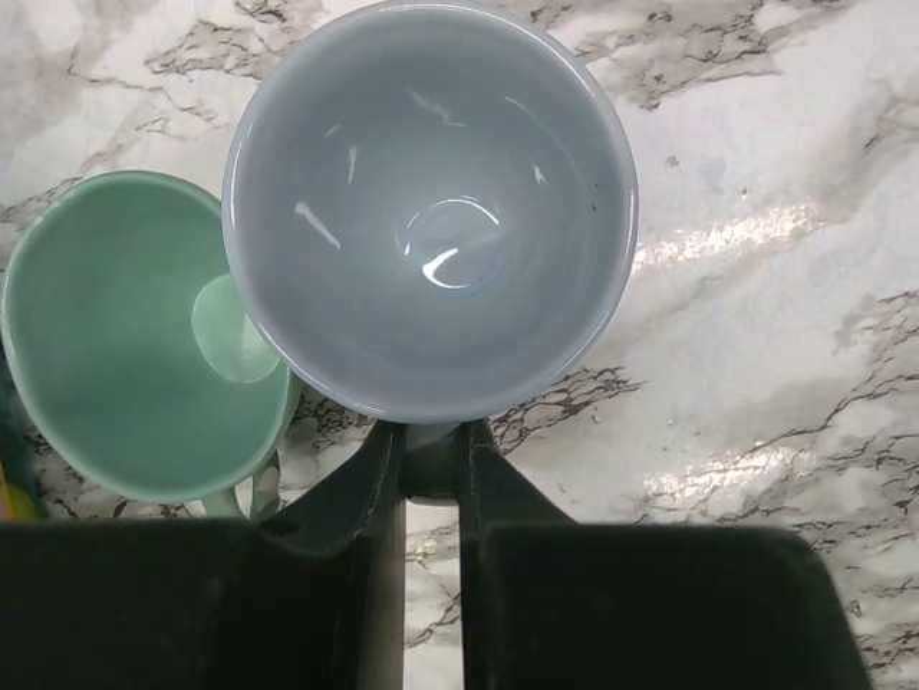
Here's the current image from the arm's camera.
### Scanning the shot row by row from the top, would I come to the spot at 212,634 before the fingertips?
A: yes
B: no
B: no

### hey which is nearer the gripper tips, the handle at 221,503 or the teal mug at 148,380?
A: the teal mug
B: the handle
B: the handle

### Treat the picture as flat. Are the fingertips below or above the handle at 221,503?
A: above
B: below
A: above

